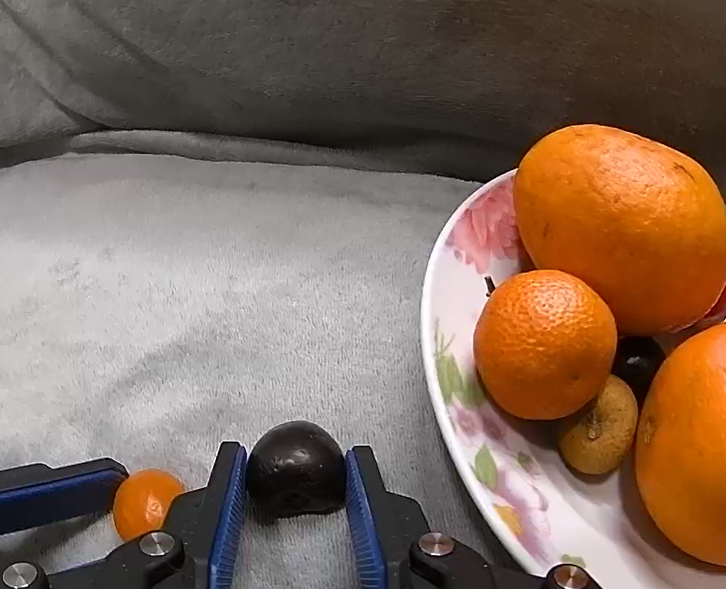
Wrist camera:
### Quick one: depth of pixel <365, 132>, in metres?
0.216

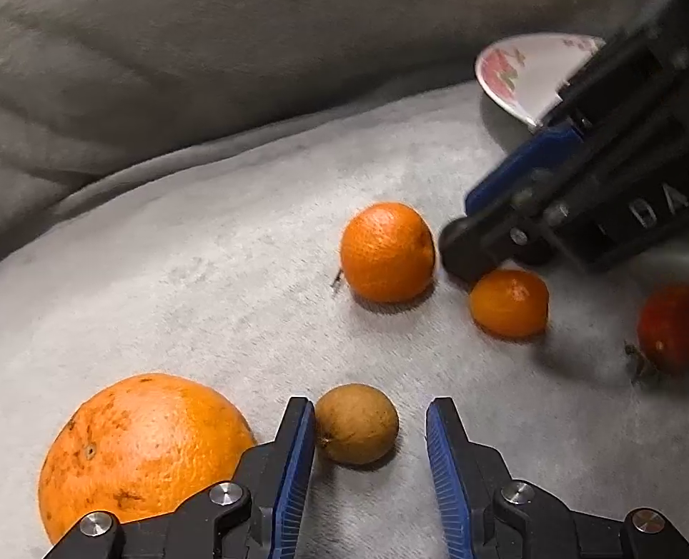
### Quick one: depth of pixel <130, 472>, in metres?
0.086

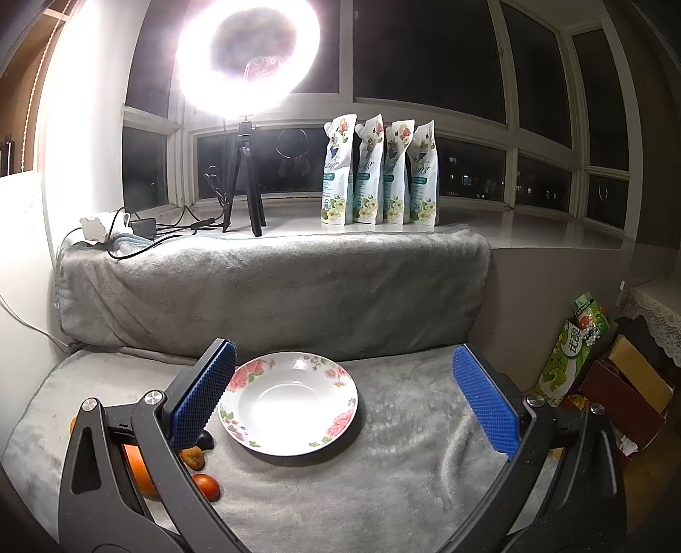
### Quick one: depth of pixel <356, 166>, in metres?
0.508

